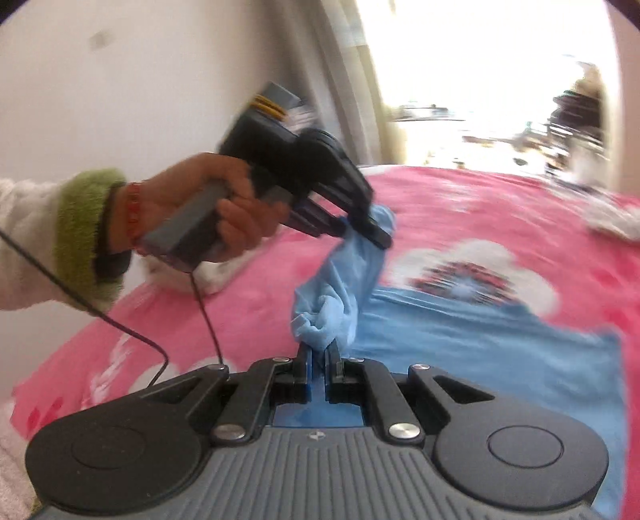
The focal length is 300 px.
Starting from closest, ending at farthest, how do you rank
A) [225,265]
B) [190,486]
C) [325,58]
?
[190,486]
[225,265]
[325,58]

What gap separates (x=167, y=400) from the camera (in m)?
0.068

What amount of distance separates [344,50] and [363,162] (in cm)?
73.6

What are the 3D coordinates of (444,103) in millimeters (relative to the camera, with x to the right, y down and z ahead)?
(879, -1253, 1799)

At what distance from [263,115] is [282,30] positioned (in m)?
1.801

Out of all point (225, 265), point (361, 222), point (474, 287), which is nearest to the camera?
point (361, 222)

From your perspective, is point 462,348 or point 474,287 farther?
point 474,287

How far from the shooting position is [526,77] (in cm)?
148.3

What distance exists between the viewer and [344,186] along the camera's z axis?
236 millimetres

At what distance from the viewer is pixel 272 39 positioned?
1399 mm

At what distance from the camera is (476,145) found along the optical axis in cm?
223.6

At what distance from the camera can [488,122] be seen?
1950 mm

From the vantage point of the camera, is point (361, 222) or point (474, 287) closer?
point (361, 222)

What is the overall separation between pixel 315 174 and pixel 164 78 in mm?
1377

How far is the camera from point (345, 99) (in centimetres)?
154.3

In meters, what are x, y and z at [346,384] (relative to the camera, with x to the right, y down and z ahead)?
(0.007, 0.037, 0.095)

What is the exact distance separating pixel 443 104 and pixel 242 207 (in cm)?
219.6

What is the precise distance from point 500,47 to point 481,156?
40.01 inches

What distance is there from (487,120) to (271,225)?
2516 millimetres

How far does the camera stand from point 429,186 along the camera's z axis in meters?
0.626

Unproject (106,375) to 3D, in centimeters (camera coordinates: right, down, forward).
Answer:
(-32.2, 15.1, 33.4)

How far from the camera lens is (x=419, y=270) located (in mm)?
394

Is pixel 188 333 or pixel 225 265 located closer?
pixel 188 333
